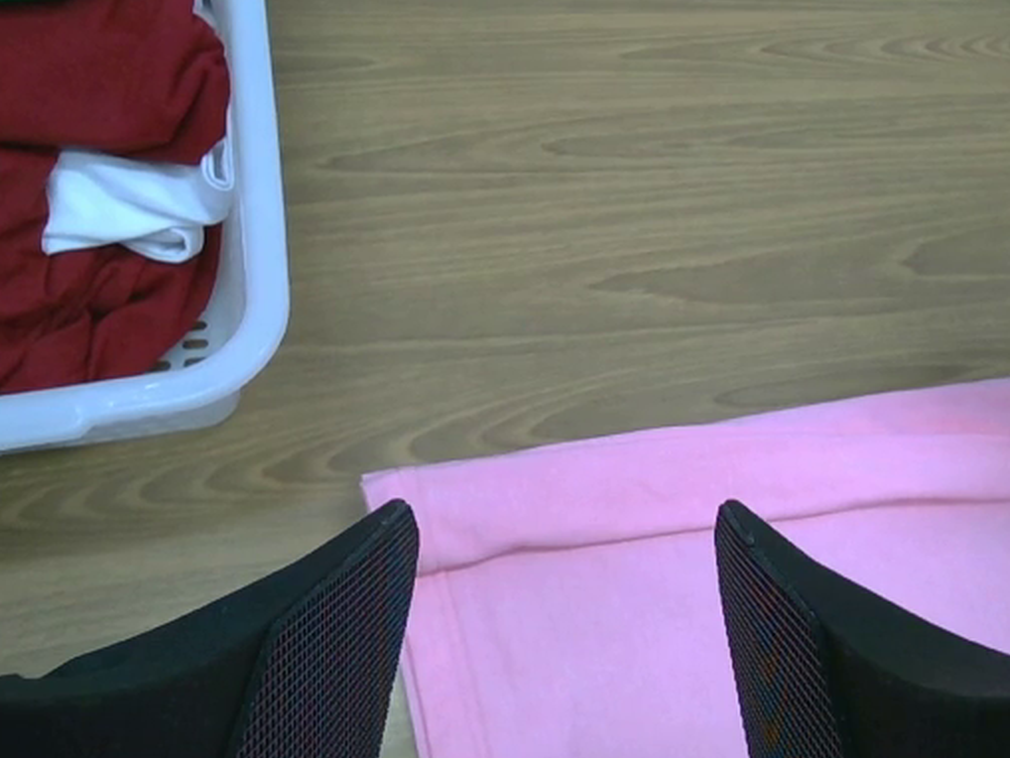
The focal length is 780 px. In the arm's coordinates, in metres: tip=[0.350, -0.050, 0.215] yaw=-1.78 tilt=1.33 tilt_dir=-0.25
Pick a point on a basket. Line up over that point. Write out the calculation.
Basket: at (189, 391)
Spot straight below the gripper: (497, 668)
Gap right in the image ≈ -0.106 m
Gap up in the image ≈ 0.064 m
Image right, in the arm's axes = (cos(yaw), sin(yaw)) = (cos(-1.78), sin(-1.78)) = (-0.208, -0.978)
Image up, in the arm's axes = (-sin(yaw), cos(yaw)) = (0.978, -0.208)
Move = gap right × image right + gap up × image up = -0.106 × (-0.208, -0.978) + 0.064 × (0.978, -0.208) = (0.085, 0.090) m
Goal = tip + move = (0.350, -0.050) + (0.085, 0.090) = (0.435, 0.040) m
Distance to move = √(0.085² + 0.090²) = 0.124 m
Lined up before the move (within 0.02 m)? 0.124 ≥ 0.02, so no
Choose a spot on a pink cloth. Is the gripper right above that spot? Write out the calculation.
Pink cloth: at (997, 505)
Spot straight below the gripper: (497, 668)
Gap right in the image ≈ 0.249 m
Gap up in the image ≈ 0.085 m
Image right, in the arm's axes = (cos(yaw), sin(yaw)) = (cos(-1.78), sin(-1.78)) = (-0.208, -0.978)
Image up, in the arm's axes = (-sin(yaw), cos(yaw)) = (0.978, -0.208)
Move = gap right × image right + gap up × image up = 0.249 × (-0.208, -0.978) + 0.085 × (0.978, -0.208) = (0.031, -0.261) m
Goal = tip + move = (0.350, -0.050) + (0.031, -0.261) = (0.381, -0.311) m
Distance to move = √(0.031² + (-0.261)²) = 0.263 m
Lined up (within 0.02 m)? 0.263 ≥ 0.02, so no
